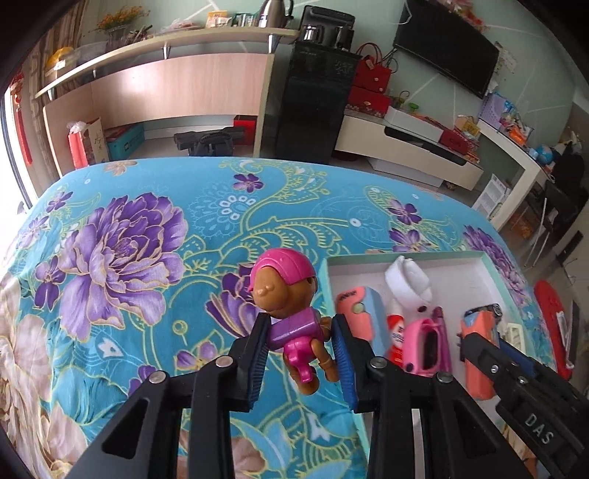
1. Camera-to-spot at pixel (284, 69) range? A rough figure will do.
958 mm or so.
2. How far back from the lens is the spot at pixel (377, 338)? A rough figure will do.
Depth: 162 mm.
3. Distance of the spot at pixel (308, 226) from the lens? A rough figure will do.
Somewhere near 271 mm.
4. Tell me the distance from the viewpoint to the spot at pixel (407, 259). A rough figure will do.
Estimated at 224 mm.
